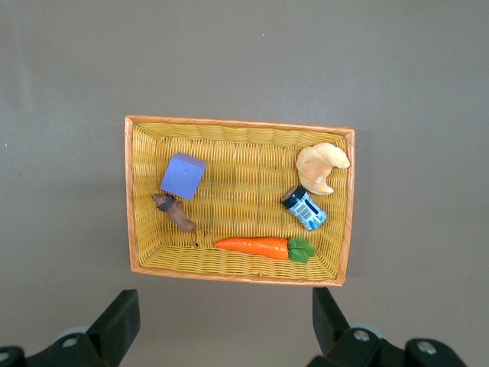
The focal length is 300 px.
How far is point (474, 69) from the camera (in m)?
0.54
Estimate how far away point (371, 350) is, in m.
0.10
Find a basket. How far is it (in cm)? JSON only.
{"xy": [250, 157], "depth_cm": 56.4}
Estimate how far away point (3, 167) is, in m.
0.59
